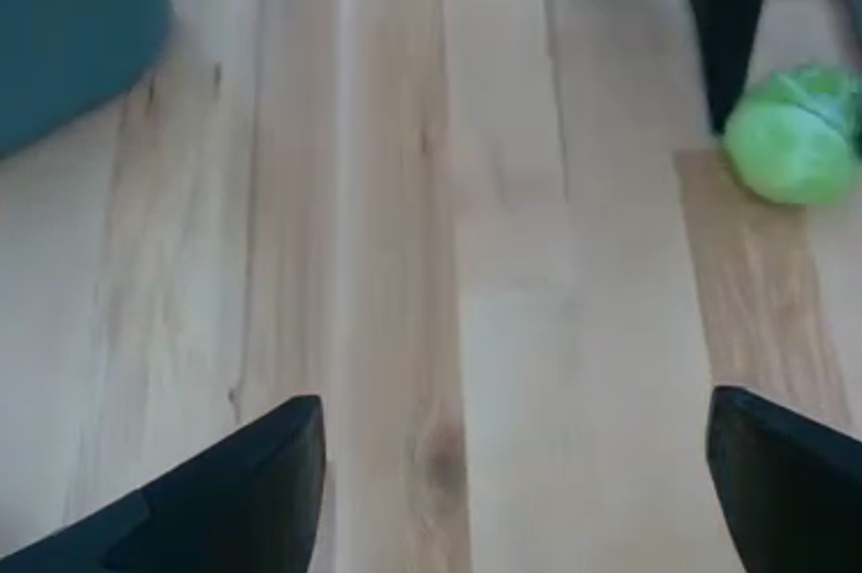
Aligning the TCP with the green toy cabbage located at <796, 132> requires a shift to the right.
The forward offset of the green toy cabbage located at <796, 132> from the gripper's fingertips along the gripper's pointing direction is 0.17 m.
